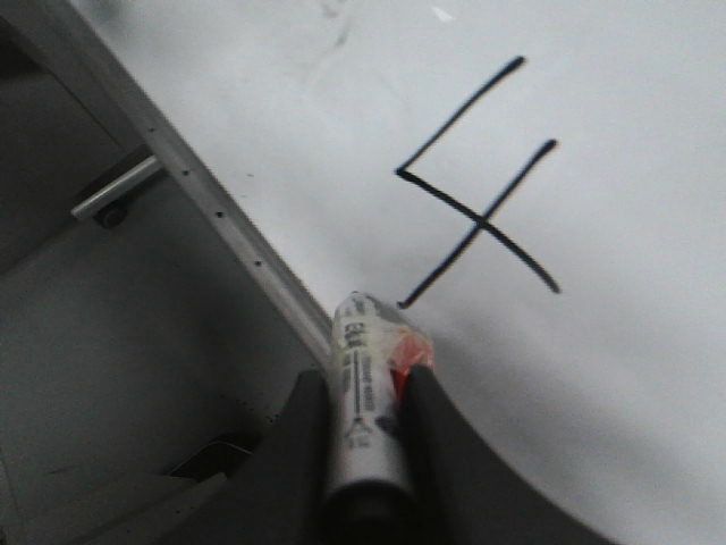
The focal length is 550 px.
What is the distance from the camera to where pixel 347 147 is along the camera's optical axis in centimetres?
21.5

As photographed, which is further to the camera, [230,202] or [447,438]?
[230,202]

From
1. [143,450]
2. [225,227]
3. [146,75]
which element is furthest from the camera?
[143,450]

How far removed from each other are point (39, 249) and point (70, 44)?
1208 mm

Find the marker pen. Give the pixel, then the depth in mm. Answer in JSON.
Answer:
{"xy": [363, 397], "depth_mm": 105}

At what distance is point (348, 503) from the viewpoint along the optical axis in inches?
3.33

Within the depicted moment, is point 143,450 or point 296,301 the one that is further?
point 143,450

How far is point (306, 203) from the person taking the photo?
9.21 inches

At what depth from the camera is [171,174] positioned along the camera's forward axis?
0.282 meters

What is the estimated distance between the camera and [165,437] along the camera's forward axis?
3.781 feet

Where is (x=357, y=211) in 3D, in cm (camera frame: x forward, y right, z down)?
(21.8, -0.4, -1.9)

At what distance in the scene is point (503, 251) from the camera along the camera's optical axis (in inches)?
7.18

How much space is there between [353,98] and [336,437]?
145 millimetres

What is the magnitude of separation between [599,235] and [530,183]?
26 mm

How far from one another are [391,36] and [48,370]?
1.303 m

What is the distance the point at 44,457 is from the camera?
45.39 inches

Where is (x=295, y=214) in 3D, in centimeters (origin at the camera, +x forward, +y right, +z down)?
(23.9, -3.1, -2.0)

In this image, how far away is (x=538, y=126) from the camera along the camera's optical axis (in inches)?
6.63
